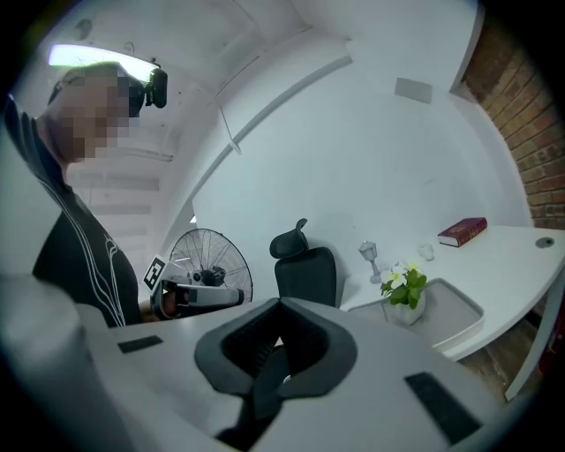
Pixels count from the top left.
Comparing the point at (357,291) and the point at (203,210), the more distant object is the point at (203,210).
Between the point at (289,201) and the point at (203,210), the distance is 111 cm.
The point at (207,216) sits 136 cm from the camera.
